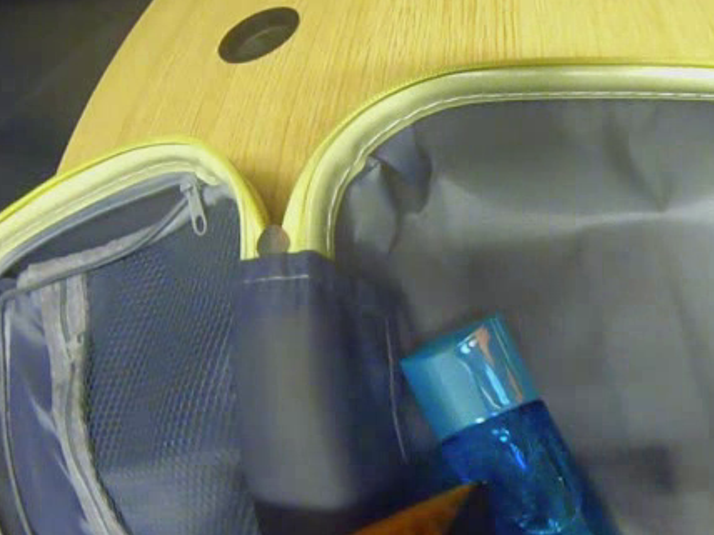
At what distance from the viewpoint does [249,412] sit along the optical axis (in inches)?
6.13

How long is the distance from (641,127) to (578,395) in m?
0.120

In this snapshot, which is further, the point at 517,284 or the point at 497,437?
the point at 517,284

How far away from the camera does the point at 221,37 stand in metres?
0.359

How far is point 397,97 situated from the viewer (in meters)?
0.181

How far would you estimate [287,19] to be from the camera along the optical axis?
343 millimetres

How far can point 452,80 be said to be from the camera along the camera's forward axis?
0.585 ft

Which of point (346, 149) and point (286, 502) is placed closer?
point (286, 502)

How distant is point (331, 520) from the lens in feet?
0.446

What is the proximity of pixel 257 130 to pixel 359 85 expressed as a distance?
65mm

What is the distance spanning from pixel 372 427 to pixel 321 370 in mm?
27

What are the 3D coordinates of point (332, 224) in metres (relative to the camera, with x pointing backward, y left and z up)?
(-0.181, 0.009, 0.016)

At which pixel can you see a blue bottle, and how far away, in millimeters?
(529, 485), 145 millimeters

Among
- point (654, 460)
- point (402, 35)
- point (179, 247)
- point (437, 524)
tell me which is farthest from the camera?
point (402, 35)

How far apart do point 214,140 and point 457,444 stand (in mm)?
242

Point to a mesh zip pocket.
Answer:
(120, 397)

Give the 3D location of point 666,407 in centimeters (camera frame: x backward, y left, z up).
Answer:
(-16.8, -11.1, -6.2)

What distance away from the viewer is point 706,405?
16.2cm

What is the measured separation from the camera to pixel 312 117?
29.1 centimetres
